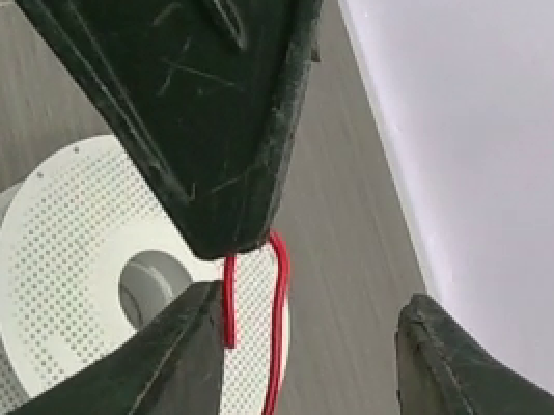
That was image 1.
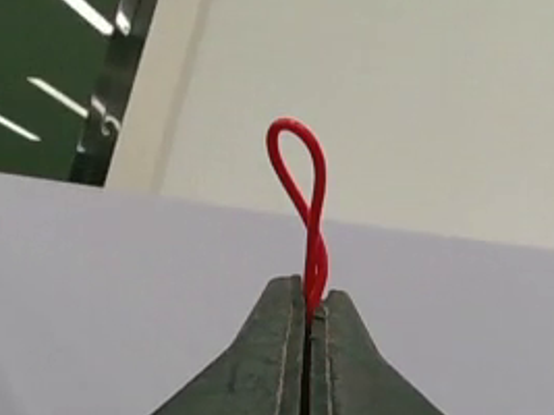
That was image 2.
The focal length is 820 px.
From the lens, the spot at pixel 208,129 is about 115.0 centimeters away.
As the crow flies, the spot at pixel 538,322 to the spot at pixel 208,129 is 62.3 centimeters.
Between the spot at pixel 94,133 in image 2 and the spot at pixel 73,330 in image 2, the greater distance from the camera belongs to the spot at pixel 94,133 in image 2.
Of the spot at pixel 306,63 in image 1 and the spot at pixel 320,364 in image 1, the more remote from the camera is the spot at pixel 320,364 in image 1.
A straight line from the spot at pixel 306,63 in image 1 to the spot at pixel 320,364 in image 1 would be 53.0 centimeters long.
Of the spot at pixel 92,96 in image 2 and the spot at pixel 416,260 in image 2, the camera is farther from the spot at pixel 92,96 in image 2.
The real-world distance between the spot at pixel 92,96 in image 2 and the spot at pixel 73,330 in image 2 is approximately 71.5 centimeters.
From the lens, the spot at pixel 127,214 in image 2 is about 81.8 centimeters away.
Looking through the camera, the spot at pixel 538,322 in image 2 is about 64.7 centimeters away.
